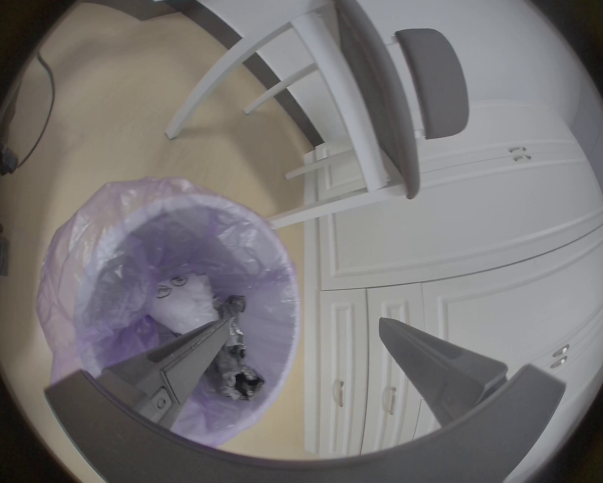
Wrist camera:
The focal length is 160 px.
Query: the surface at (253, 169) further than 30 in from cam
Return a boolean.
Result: False
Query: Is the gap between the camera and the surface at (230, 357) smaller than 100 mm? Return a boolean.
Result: False
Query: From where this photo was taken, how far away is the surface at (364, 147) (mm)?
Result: About 233 mm.
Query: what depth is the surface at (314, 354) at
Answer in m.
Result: About 0.563 m.
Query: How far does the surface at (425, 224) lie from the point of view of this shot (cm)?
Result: About 48.0 cm.
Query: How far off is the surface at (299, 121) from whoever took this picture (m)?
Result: About 0.901 m.
